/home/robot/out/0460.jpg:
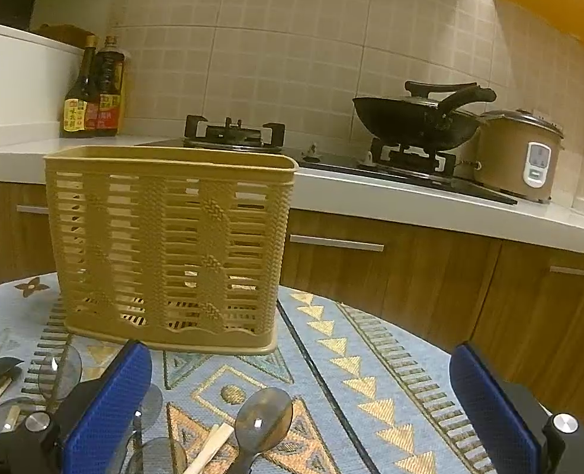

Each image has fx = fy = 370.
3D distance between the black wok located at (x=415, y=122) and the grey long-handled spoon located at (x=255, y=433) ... 69 cm
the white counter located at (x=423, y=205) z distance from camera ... 52 cm
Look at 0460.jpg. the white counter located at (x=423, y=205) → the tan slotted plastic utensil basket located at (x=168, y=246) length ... 40 cm
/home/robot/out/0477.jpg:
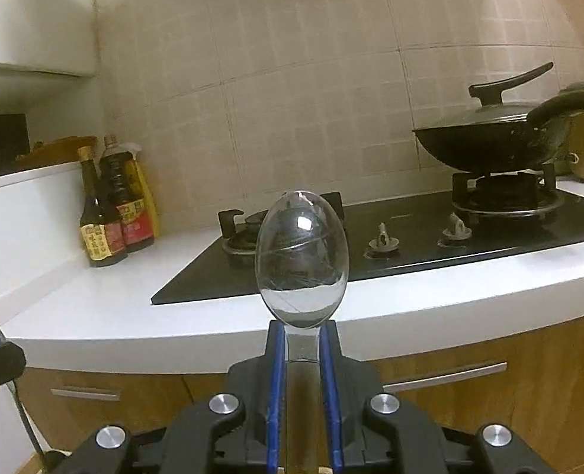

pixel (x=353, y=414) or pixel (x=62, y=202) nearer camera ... pixel (x=353, y=414)
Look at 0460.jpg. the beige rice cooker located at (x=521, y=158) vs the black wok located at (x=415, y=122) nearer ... the black wok
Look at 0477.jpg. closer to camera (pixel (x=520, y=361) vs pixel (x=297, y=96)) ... pixel (x=520, y=361)
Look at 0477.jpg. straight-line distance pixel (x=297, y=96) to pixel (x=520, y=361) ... 74 cm
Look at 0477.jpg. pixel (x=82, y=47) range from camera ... 78 cm
